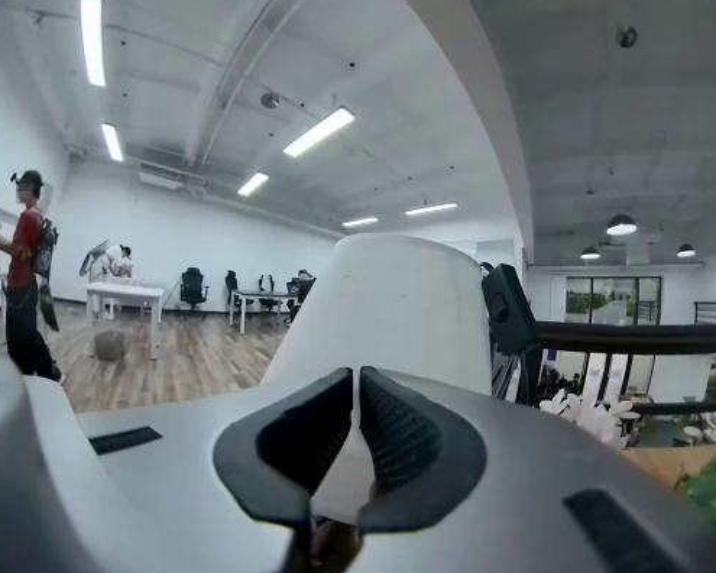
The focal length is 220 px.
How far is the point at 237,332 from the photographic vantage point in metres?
4.04

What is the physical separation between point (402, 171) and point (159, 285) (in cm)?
646.9

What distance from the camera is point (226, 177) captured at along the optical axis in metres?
4.64

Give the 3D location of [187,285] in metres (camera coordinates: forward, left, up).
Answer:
(4.598, 4.163, -0.075)

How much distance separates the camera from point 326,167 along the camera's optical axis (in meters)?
4.60

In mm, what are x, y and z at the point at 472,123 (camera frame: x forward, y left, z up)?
(2796, -1908, 2629)

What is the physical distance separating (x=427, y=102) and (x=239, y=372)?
4460mm

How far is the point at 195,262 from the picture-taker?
4862 mm

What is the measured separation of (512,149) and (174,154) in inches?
240.05

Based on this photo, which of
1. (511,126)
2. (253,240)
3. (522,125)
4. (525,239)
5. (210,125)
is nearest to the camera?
(511,126)

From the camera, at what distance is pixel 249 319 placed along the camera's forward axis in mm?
5422

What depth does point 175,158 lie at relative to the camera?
3.59 meters

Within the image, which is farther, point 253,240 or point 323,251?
point 323,251

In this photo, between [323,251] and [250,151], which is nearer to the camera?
[250,151]

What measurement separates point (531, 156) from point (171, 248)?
819.0 cm

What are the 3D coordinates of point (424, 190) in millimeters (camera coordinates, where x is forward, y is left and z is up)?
(5278, -1760, 2494)

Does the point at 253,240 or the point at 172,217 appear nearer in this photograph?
the point at 172,217

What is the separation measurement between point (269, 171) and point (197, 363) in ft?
15.12

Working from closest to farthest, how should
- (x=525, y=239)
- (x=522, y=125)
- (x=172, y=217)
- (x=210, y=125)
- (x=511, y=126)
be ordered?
1. (x=511, y=126)
2. (x=522, y=125)
3. (x=210, y=125)
4. (x=525, y=239)
5. (x=172, y=217)

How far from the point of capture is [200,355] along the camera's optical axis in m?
2.60

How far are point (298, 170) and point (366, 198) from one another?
2241 mm

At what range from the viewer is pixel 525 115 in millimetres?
2209

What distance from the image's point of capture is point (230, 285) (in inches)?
210.61
